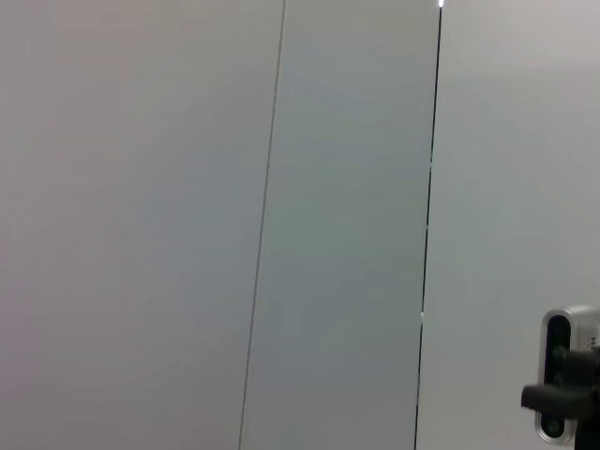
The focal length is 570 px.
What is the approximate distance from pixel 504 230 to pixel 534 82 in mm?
199

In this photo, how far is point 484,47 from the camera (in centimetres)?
80.7

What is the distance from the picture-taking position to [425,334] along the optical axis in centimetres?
82.6

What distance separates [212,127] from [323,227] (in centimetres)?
18.9

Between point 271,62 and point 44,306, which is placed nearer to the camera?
point 44,306

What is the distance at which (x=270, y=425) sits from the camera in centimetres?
57.7

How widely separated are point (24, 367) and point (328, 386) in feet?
1.154

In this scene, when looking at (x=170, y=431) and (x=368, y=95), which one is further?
(x=368, y=95)

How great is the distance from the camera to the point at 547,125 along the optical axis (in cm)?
75.3

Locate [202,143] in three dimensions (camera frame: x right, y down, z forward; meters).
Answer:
(-0.081, -0.075, 0.512)

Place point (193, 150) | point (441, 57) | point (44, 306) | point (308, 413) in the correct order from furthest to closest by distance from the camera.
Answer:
point (441, 57)
point (308, 413)
point (193, 150)
point (44, 306)

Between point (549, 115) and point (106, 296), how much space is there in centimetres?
60.4

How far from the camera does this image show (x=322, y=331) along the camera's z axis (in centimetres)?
64.3

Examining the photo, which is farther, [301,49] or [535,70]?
[535,70]

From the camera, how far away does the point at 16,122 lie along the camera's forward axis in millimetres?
392

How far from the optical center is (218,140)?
1.724 feet

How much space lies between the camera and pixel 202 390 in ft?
1.673

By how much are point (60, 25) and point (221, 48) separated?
6.08 inches

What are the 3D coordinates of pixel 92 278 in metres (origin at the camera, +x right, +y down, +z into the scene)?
(-0.151, 0.039, 0.431)

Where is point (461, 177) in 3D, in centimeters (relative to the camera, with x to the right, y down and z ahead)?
(23.8, -7.1, 81.4)

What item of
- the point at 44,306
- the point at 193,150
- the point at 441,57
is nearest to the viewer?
the point at 44,306

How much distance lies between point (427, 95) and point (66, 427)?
63.0 cm

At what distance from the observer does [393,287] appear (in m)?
0.760
